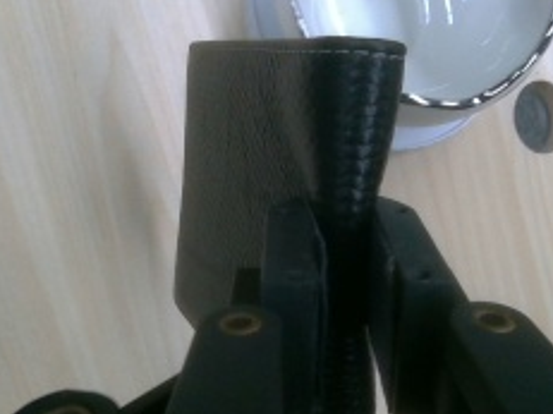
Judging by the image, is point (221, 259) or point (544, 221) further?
point (544, 221)

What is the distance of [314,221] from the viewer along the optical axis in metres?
0.093

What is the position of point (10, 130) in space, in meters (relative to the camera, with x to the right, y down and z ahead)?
(-0.127, -0.037, 0.251)

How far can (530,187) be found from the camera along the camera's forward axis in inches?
13.53

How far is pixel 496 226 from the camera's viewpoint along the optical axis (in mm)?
337

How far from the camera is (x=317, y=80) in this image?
0.289 ft

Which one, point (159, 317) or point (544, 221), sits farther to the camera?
point (544, 221)

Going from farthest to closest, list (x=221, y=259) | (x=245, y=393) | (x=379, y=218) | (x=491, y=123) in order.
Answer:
1. (x=491, y=123)
2. (x=221, y=259)
3. (x=379, y=218)
4. (x=245, y=393)

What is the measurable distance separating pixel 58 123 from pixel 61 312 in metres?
0.093

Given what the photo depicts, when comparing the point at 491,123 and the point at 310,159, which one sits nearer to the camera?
the point at 310,159

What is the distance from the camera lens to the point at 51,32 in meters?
0.254

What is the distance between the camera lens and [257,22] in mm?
273

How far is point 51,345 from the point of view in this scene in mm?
260

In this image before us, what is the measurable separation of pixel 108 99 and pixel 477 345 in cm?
23.8

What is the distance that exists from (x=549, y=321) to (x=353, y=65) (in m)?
0.339

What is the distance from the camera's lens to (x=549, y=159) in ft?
1.142

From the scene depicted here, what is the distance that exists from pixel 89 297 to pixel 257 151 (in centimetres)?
18.1

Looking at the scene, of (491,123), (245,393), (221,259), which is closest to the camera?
(245,393)

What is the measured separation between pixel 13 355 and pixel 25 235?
2.30 inches

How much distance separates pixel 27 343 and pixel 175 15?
18.1cm

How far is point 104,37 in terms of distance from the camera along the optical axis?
0.857 feet

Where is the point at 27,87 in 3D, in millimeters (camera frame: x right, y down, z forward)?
(-120, -58, 252)

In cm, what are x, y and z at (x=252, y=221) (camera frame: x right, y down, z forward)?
(-0.6, 0.3, 12.6)
